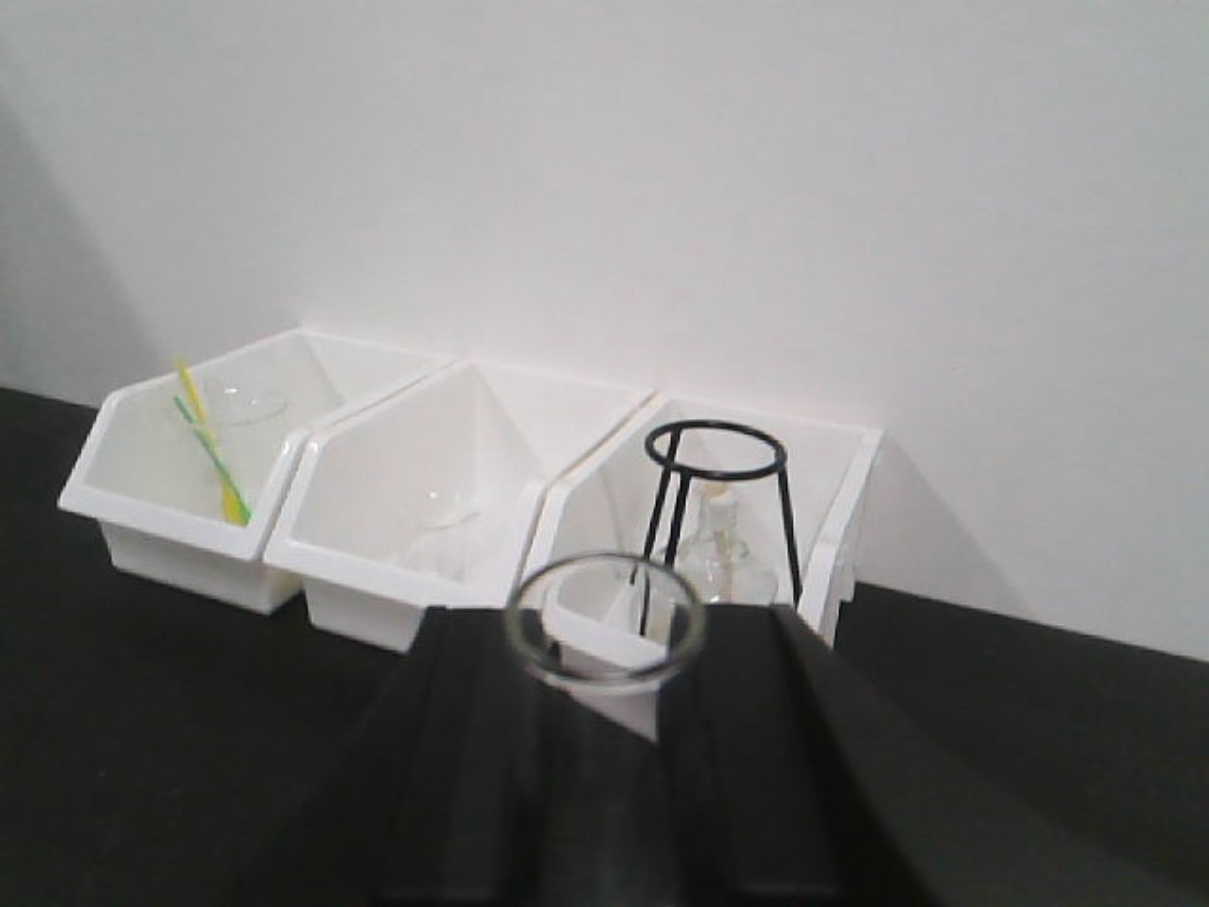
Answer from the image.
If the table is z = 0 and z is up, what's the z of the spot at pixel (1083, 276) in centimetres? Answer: 22.6
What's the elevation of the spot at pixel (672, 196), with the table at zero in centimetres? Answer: 24.9
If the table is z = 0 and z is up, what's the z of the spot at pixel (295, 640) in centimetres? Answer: 0.0
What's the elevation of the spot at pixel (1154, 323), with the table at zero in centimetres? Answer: 20.4
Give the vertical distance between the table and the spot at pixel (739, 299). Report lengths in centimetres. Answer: 18.6
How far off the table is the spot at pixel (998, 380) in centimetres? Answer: 15.7
